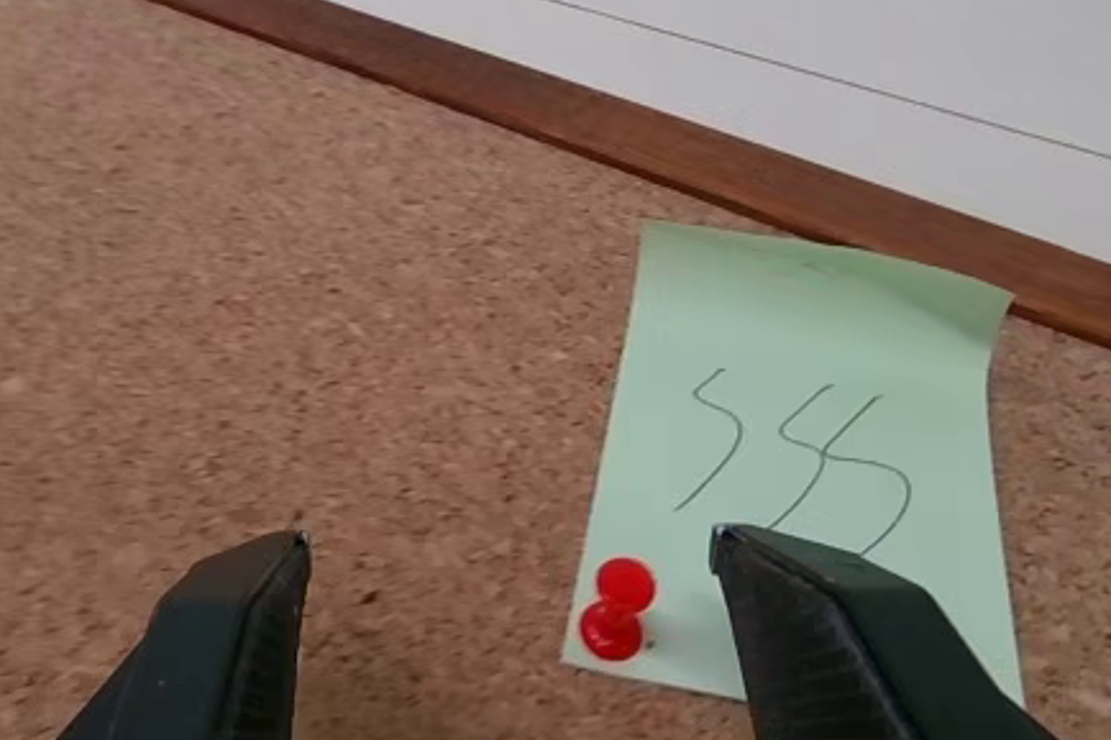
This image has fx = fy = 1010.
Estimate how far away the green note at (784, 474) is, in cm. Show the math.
Real size ≈ 5.1 cm
Endpoints: (604, 447), (997, 506)
Size in pixels = √((997 − 604)² + (506 − 447)²) = 397 px
Depth = focal length × real size / size in pixels = 1010 × 5.1 / 397 = 13.0 cm
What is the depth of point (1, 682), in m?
0.115
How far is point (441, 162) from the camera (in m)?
0.180
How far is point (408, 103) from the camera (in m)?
0.192
